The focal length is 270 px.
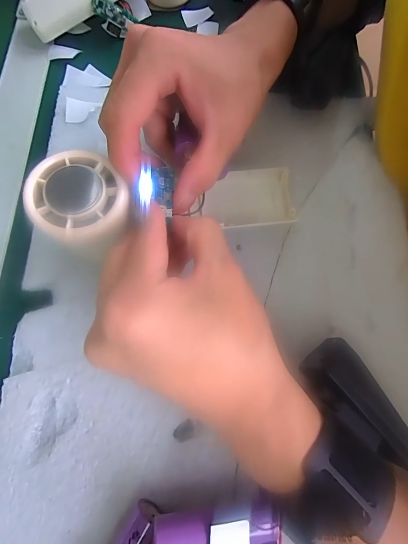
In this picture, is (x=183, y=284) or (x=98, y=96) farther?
(x=98, y=96)

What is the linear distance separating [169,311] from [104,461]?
0.130 meters

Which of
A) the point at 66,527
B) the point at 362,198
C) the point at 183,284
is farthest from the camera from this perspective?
the point at 362,198

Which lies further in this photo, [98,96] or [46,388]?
[98,96]

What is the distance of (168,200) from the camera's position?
0.168 m

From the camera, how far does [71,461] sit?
0.585ft

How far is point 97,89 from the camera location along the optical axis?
242 mm

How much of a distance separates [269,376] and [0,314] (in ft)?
0.643

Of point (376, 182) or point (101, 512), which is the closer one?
point (101, 512)

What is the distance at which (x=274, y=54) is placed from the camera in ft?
0.557

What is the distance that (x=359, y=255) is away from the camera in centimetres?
19.6

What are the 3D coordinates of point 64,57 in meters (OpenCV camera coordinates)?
(-0.129, -0.203, 0.259)

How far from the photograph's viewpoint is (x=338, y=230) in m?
0.199

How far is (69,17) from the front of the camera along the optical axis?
0.248 m

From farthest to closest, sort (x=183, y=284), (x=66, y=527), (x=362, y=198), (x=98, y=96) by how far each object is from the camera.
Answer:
(x=98, y=96), (x=362, y=198), (x=66, y=527), (x=183, y=284)

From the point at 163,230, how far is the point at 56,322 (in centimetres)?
11.1

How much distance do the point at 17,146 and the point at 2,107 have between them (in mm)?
46

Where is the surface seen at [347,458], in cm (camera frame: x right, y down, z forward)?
(6.1, 7.7, 11.2)

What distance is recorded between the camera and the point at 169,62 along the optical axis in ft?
0.426

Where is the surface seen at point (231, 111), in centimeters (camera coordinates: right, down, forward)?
(1.7, -9.0, 14.6)

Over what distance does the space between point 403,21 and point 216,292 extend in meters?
0.223

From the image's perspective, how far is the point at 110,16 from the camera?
249 millimetres

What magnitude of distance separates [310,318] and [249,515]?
0.378 ft
